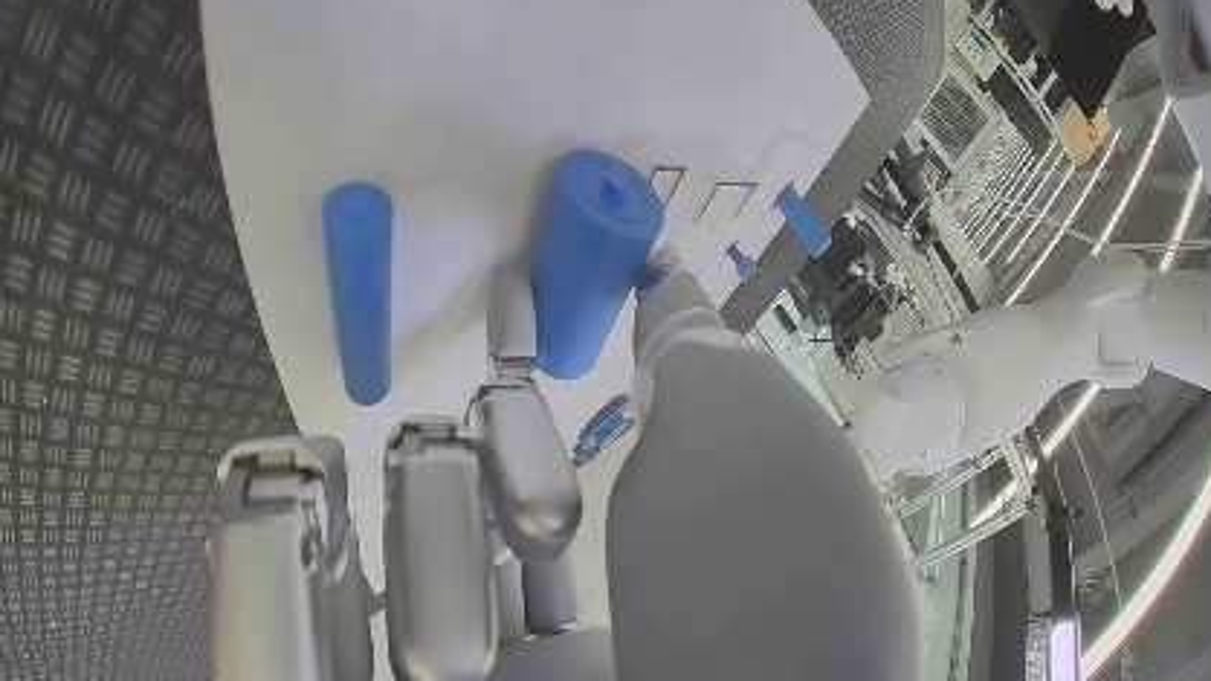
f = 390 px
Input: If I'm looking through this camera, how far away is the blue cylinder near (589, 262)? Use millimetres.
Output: Roughly 107 mm from the viewpoint.
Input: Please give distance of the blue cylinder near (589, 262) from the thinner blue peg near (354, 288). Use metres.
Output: approx 0.061 m
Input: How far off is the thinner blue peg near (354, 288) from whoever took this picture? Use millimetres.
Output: 71 mm from the camera.
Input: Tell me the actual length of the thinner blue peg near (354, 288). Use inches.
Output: My estimate is 1.9 in.
